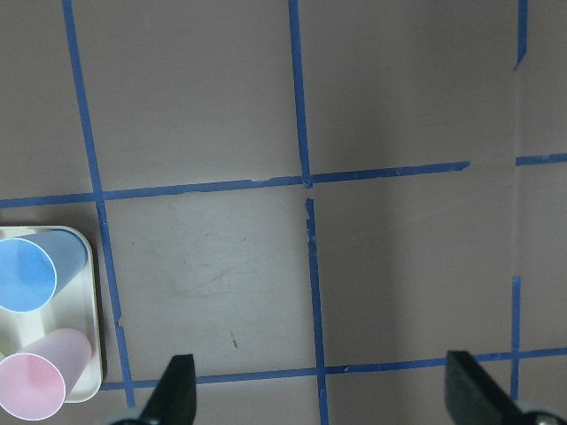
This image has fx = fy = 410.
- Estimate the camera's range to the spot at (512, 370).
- 0.510 m.
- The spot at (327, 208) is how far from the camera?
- 0.475 m.
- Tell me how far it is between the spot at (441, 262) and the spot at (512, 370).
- 0.171 m.
